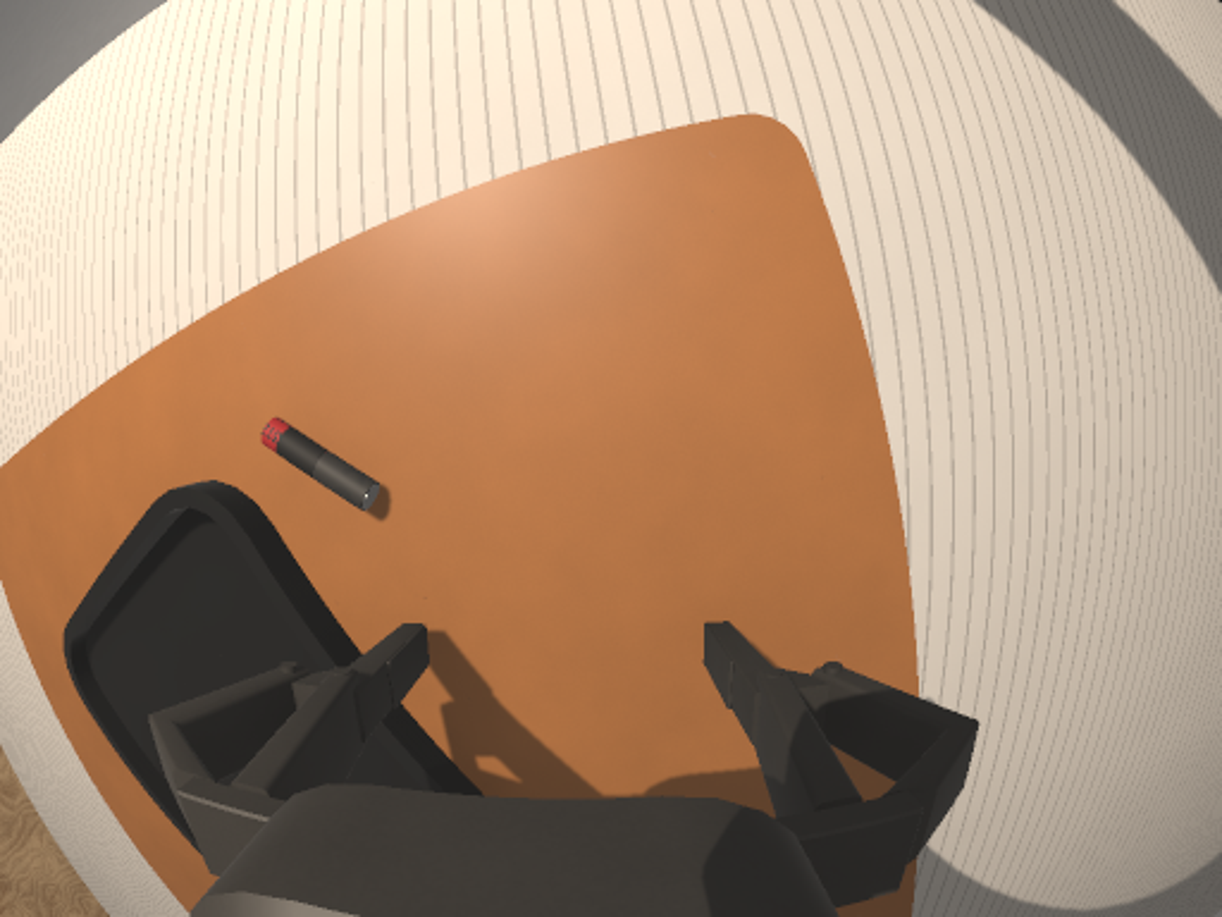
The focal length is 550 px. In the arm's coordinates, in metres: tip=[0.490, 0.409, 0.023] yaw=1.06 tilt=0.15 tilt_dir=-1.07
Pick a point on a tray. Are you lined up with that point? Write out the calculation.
Tray: at (218, 636)
Where the gripper would land: (566, 639)
Error right in the picture ~ -0.143 m
Error up in the picture ~ -0.013 m
Picture right, in the arm's axes = (cos(yaw), sin(yaw)) = (cos(1.06), sin(1.06)) = (0.489, 0.872)
Picture up, in the arm's axes = (-sin(yaw), cos(yaw)) = (-0.872, 0.489)
Move = error right * picture right + error up * picture up = -0.143 * (0.489, 0.872) + (-0.013) * (-0.872, 0.489) = (-0.059, -0.131) m
New position = tip + move = (0.490, 0.409) + (-0.059, -0.131) = (0.431, 0.278) m
Length of the move = sqrt((-0.059)**2 + (-0.131)**2) = 0.144 m
Lined up (within 0.02 m)? 0.144 >= 0.02, so no
